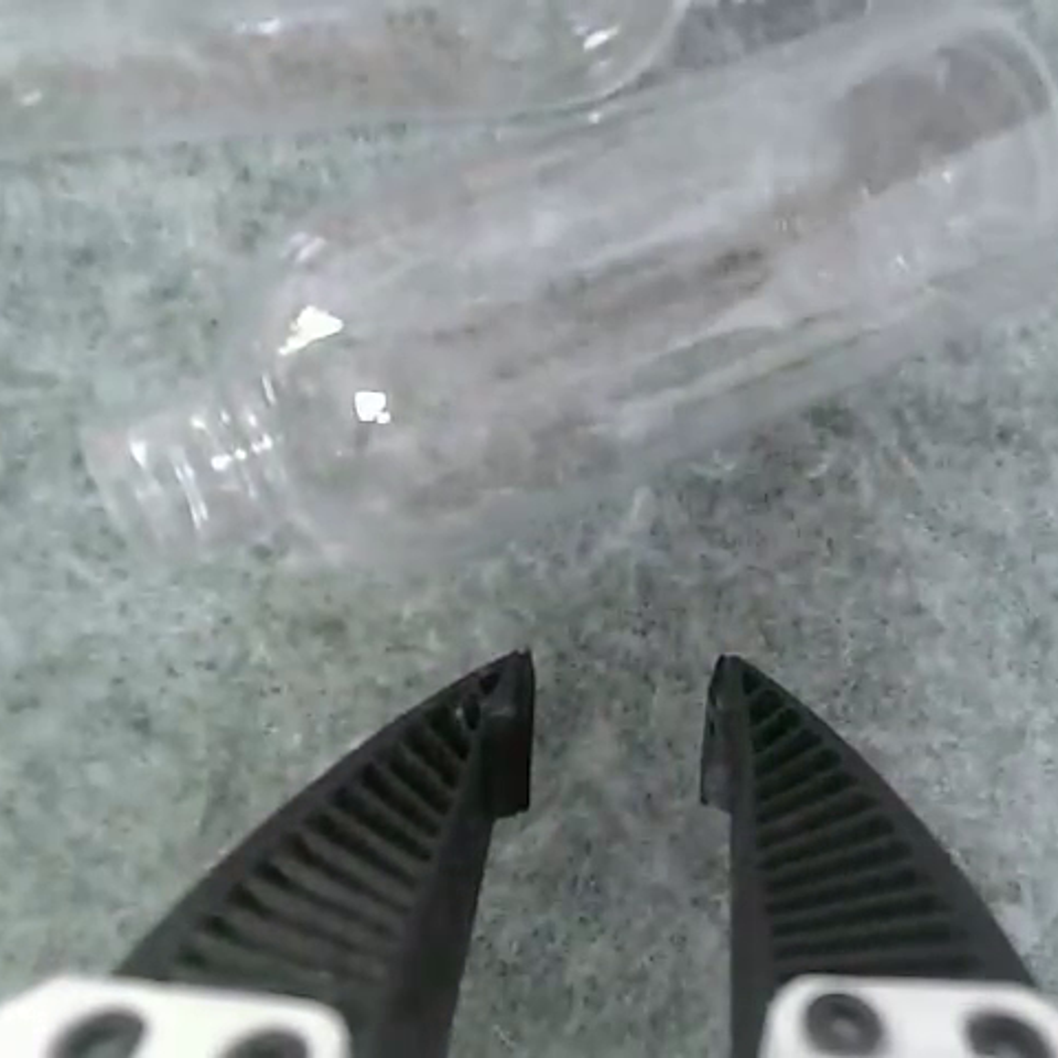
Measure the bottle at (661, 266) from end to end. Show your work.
True size ≈ 14.9 cm
Endpoints: (113, 515), (1055, 88)
Apparent size = √((1055 − 113)² + (515 − 88)²) = 1034 px
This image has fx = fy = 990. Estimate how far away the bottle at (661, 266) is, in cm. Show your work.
Depth = focal length × true size ÷ apparent size = 990 × 14.9 ÷ 1034 = 14.3 cm
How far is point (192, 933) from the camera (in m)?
0.082
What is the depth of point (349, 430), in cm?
13.3
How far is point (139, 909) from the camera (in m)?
0.124
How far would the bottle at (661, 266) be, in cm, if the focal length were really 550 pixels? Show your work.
Depth = focal length × true size ÷ apparent size = 550 × 14.9 ÷ 1034 = 7.9 cm
